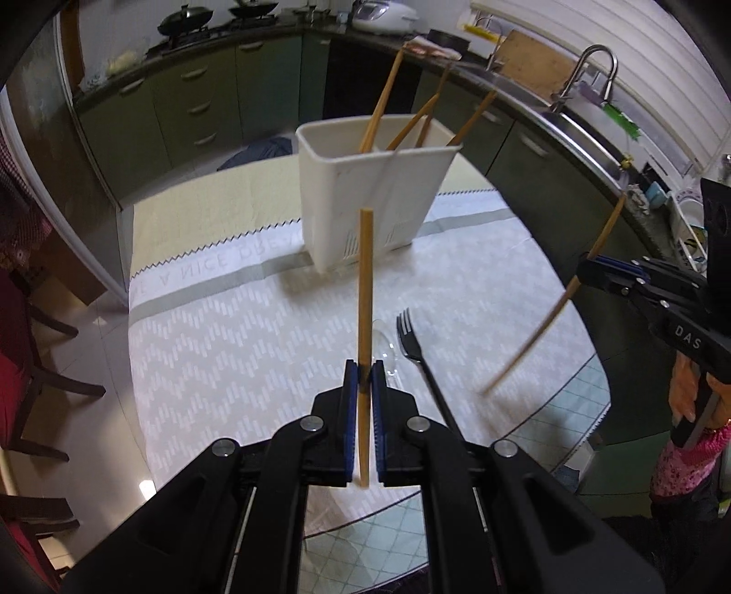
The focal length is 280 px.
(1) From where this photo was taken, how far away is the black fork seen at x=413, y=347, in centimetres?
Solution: 28.7 cm
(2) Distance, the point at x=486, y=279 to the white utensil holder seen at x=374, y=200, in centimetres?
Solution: 20.0 cm
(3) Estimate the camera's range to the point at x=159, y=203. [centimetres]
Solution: 33.8 cm
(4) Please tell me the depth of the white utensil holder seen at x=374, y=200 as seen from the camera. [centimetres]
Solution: 23.9 cm
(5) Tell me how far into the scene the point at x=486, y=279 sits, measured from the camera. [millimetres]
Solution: 350 mm
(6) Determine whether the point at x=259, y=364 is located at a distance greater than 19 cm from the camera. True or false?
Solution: True
